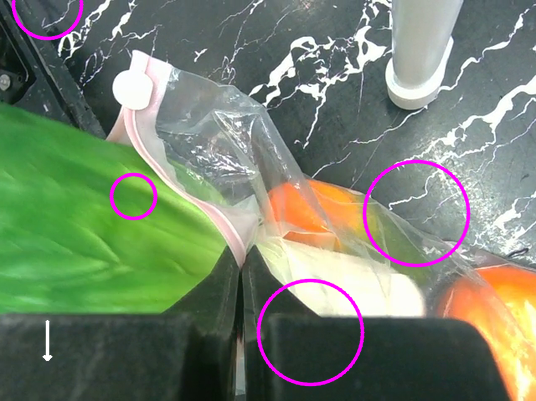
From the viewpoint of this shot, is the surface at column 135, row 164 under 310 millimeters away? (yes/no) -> Yes.
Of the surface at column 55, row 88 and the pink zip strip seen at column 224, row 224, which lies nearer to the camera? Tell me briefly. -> Should be the pink zip strip seen at column 224, row 224.
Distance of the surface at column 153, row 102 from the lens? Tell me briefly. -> I'd estimate 153 millimeters.
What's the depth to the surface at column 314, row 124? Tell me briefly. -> 299 millimeters or so.
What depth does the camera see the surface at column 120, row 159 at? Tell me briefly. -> 140 millimeters, roughly.
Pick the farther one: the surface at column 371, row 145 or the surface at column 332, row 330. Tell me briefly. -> Looks like the surface at column 371, row 145.
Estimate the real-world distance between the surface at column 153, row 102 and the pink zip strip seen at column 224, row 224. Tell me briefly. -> Straight line: 67 millimeters.
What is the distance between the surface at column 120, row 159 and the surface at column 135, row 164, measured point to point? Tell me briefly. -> Around 6 millimeters, point to point.
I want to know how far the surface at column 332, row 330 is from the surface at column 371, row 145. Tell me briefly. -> About 266 millimeters, straight-line.
